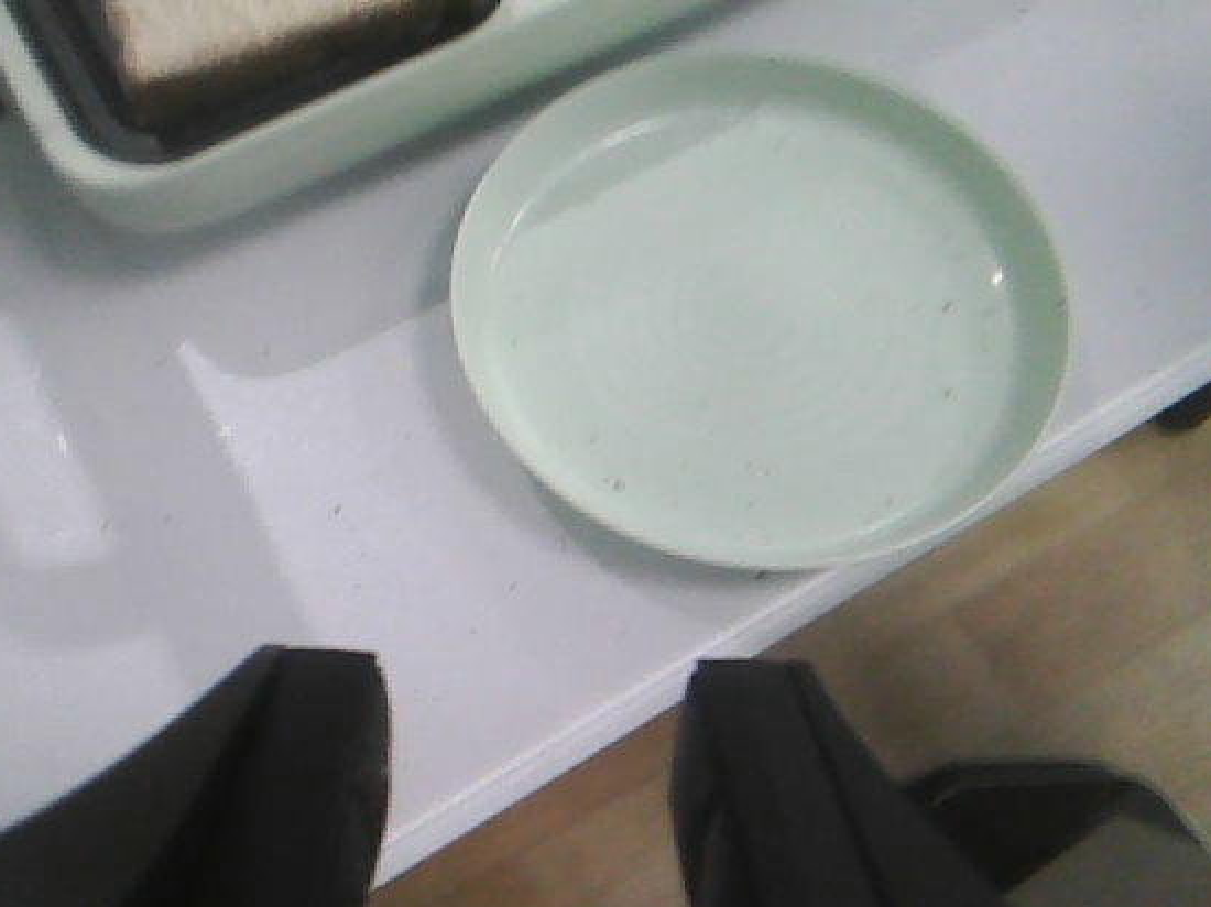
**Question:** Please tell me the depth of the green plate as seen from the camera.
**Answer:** 34.3 centimeters

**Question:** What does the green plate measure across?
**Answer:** 18.3 centimeters

